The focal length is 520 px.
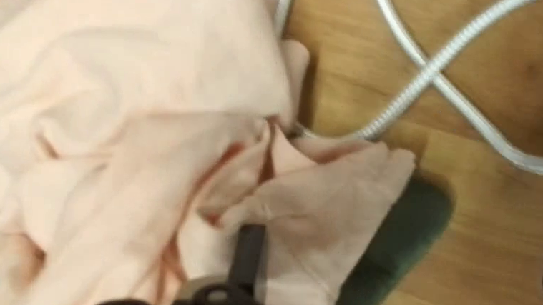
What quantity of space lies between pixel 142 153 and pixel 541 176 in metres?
0.16

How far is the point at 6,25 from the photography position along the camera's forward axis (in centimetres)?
22.4

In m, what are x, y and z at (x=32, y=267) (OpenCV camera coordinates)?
(-0.095, 0.046, 0.215)

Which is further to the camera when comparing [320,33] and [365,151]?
[320,33]

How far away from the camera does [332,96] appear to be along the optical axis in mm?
231

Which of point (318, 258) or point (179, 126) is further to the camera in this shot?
point (179, 126)

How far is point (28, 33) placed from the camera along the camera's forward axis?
0.22 m

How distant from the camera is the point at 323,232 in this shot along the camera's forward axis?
180 millimetres

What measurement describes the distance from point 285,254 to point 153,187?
5.1 cm

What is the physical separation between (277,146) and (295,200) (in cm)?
2.8

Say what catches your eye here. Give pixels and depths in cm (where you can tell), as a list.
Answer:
- scrap (393, 254): 20.9 cm
- cord (434, 68)
- pink cloth (135, 76): 20.7 cm

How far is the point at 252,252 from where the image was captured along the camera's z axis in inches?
5.36

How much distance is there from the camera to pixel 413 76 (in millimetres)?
217

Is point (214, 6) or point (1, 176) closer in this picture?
point (214, 6)

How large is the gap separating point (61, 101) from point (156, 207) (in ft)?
0.23

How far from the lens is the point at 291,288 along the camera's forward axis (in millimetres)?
170

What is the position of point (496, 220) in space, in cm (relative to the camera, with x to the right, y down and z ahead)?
(9.6, 2.9, 21.6)

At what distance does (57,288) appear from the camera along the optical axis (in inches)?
7.09
